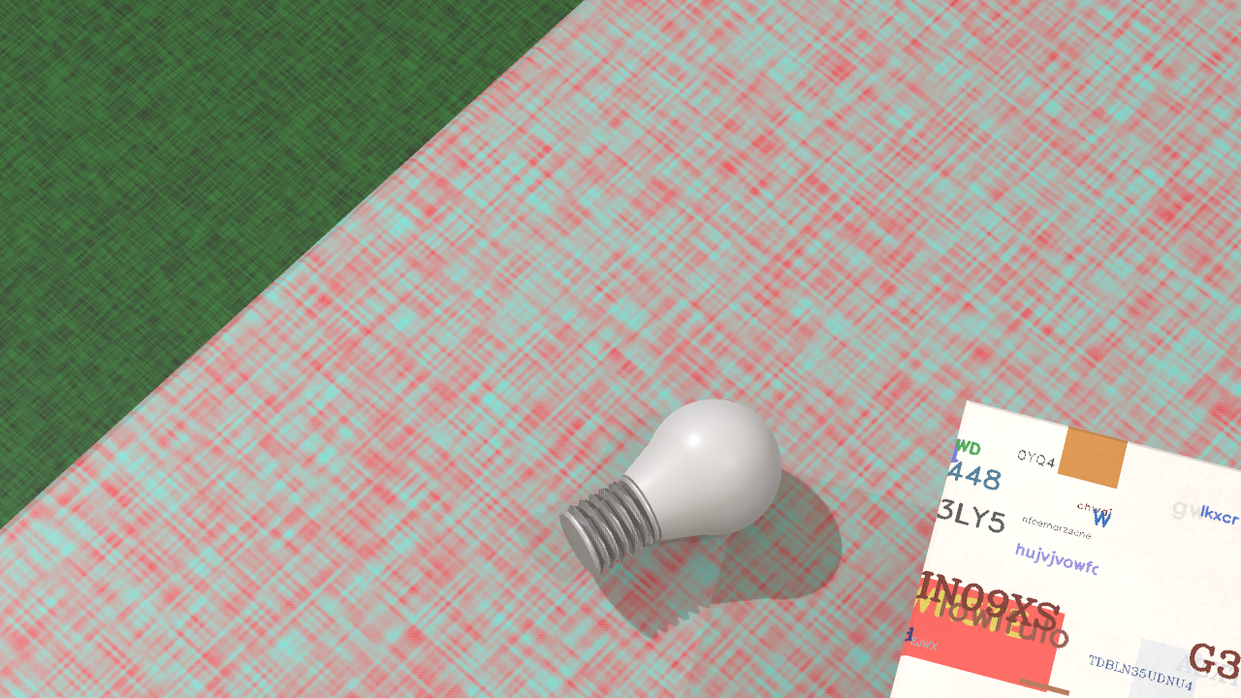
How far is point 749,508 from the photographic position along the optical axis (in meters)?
0.610

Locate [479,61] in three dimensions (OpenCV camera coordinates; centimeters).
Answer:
(-6.9, -14.0, 161.9)

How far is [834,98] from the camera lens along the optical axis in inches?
26.34

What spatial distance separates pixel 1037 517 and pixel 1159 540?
0.067 feet

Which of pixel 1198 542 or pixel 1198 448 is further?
pixel 1198 448

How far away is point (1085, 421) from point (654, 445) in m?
0.087

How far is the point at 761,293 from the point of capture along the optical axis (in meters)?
0.649

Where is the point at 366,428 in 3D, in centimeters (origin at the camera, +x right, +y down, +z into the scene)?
(-4.9, 1.5, 63.5)

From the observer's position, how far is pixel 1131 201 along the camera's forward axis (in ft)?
2.164

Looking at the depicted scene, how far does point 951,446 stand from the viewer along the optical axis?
2.082ft

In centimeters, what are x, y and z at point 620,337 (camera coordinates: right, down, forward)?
(0.0, -0.2, 64.4)

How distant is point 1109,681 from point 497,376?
15.3 cm

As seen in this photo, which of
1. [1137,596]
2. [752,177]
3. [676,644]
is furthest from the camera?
[752,177]

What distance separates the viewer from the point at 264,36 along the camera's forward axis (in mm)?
1623

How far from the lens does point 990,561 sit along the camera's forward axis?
54.6 centimetres

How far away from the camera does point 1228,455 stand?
63.5 centimetres

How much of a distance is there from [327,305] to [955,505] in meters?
0.152

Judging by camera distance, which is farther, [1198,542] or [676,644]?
[676,644]

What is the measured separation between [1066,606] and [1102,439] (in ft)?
0.102

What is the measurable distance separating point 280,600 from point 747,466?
0.091 metres

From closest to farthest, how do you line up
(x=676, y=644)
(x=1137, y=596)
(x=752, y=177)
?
1. (x=1137, y=596)
2. (x=676, y=644)
3. (x=752, y=177)

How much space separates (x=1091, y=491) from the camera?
55.2 centimetres
